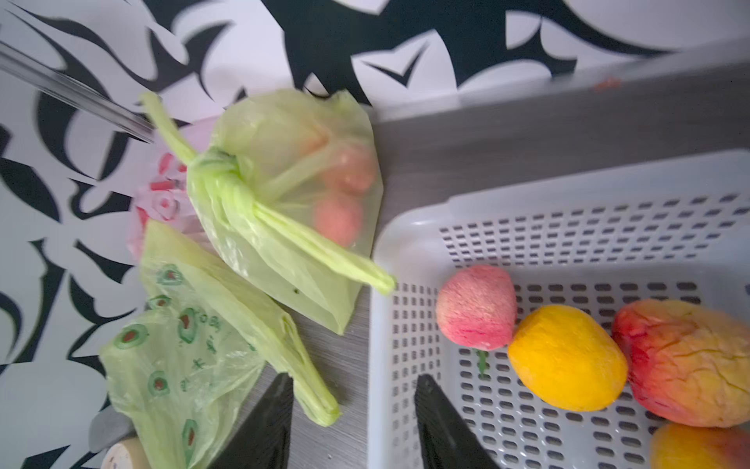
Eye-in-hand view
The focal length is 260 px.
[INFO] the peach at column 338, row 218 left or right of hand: left
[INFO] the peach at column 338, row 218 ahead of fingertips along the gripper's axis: 8.2 in
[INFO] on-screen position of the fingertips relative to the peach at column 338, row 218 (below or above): below
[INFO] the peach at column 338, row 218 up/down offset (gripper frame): 1.0 in down
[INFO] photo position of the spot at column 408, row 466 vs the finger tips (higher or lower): lower
